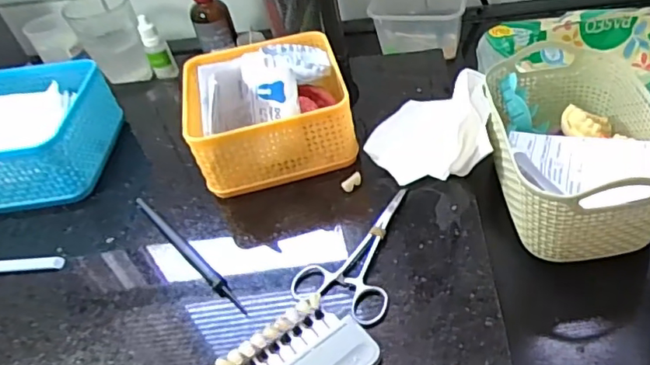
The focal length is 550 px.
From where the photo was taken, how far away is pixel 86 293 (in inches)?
16.61

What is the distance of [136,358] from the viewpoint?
0.380 meters

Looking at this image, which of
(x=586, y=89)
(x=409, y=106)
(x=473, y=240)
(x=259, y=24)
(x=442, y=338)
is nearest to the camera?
(x=442, y=338)

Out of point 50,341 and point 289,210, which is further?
point 289,210

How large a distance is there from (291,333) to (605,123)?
0.308 m

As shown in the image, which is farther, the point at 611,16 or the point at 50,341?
the point at 611,16

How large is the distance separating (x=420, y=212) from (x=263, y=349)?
154mm

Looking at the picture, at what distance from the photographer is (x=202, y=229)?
454 mm

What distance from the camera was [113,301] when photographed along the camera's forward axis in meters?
0.416

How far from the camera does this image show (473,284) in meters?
0.364

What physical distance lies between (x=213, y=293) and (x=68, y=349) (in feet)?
0.314

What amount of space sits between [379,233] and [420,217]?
0.037 meters

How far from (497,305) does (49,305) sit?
1.031 ft

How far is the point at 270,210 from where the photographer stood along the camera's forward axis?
0.465m

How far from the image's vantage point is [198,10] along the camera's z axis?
63.7 centimetres

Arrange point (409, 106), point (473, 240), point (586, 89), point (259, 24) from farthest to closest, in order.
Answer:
point (259, 24), point (409, 106), point (586, 89), point (473, 240)

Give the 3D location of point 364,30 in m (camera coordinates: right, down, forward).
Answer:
(0.052, -0.192, 0.693)

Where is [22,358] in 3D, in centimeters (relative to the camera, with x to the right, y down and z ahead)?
(-19.6, 11.6, 40.2)

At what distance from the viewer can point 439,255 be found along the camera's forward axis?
389 mm

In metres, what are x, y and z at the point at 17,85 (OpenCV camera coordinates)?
(-0.302, -0.098, 0.609)

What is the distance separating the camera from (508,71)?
17.31 inches

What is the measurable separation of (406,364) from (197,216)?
0.215 meters

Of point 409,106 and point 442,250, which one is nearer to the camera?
point 442,250
